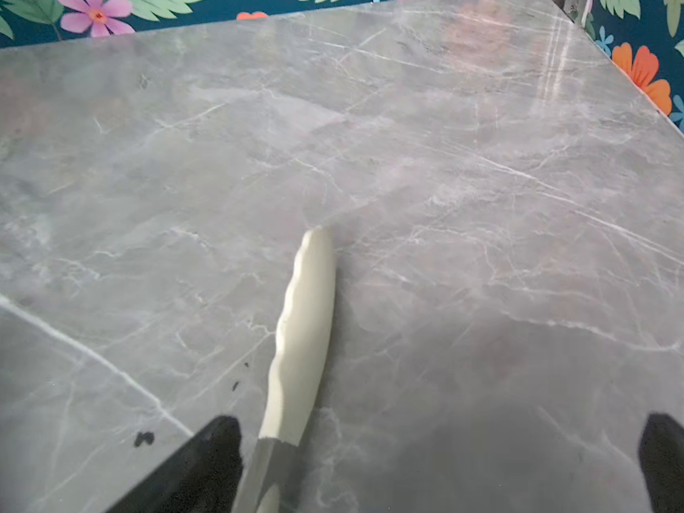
> How far does point x=627, y=139 lie from the point of view of this shot (meters)?
0.239
> Calculate the distance from point x=133, y=65 to point x=280, y=183. Measure in meters.
0.195
> From where the camera sits, does point x=674, y=482 lie nearer than point x=280, y=183? Yes or no?
yes
> How far does the camera sit from point x=133, y=65 (meters)?
0.370
